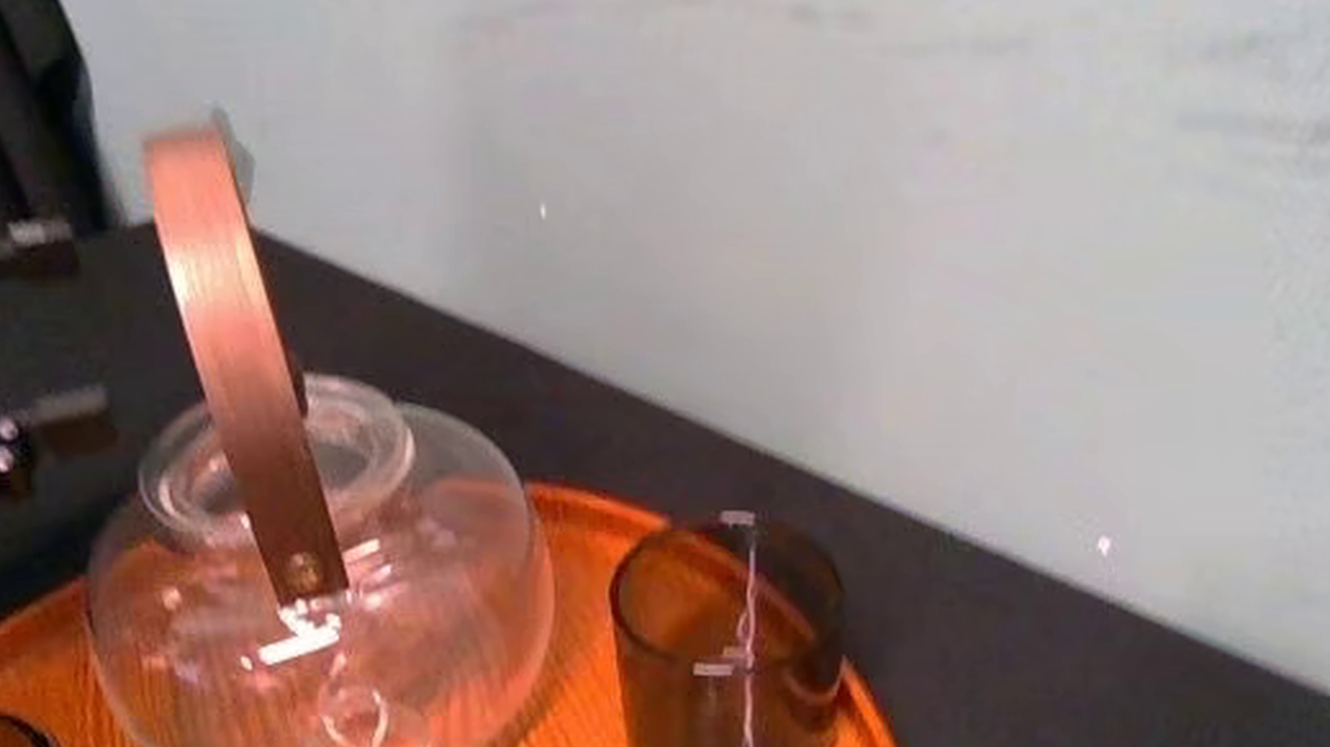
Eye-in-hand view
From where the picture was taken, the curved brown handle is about 22 cm away.
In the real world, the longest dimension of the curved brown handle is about 11 cm.
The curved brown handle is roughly 2 cm across.
